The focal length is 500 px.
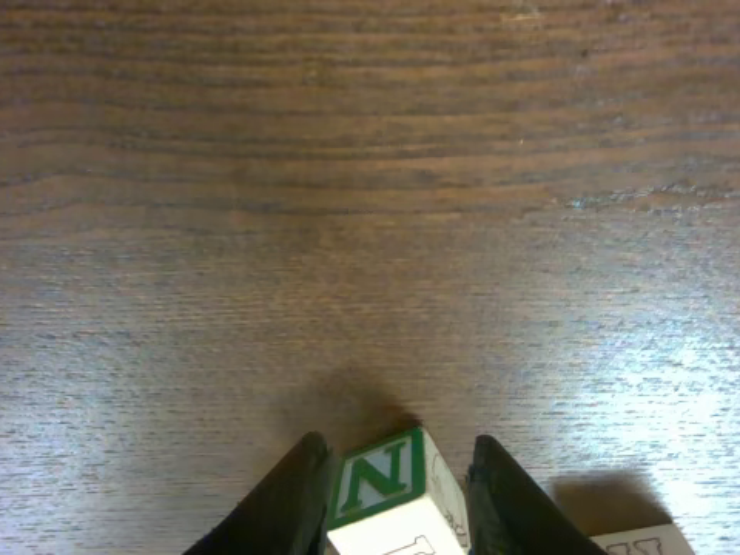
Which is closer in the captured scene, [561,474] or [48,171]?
[48,171]

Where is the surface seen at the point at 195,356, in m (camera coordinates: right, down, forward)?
(-0.051, 0.023, 0.148)

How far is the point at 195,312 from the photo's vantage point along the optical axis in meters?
0.144

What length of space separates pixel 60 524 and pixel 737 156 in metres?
0.234

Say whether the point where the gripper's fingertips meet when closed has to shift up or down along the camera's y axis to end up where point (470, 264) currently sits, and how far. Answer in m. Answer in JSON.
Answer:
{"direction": "up", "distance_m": 0.038}

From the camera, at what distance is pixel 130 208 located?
0.135 metres

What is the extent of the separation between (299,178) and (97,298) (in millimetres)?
68

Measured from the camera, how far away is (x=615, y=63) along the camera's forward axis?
115mm

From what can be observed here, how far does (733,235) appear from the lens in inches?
4.97

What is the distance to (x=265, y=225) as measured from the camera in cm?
13.4

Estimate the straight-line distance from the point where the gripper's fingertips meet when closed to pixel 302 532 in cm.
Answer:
2.5

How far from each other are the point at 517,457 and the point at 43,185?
0.507ft

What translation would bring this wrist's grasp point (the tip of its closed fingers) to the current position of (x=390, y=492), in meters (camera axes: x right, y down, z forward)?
(0.001, 0.020, 0.032)

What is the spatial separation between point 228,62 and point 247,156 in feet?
0.073

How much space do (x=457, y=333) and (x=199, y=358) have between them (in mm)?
75

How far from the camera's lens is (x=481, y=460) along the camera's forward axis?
0.269 ft

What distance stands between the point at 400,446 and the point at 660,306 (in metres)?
0.083

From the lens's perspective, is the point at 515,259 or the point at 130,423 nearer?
the point at 515,259

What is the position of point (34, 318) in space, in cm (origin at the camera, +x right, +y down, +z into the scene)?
(-9.6, 1.2, 14.8)

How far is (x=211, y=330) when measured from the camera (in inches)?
5.72

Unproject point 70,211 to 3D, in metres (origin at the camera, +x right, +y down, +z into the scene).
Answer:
(-0.080, -0.017, 0.136)

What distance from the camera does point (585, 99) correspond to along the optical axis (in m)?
0.118

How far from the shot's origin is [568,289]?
134mm

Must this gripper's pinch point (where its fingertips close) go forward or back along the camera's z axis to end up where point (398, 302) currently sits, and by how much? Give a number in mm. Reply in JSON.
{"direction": "forward", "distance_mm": 44}
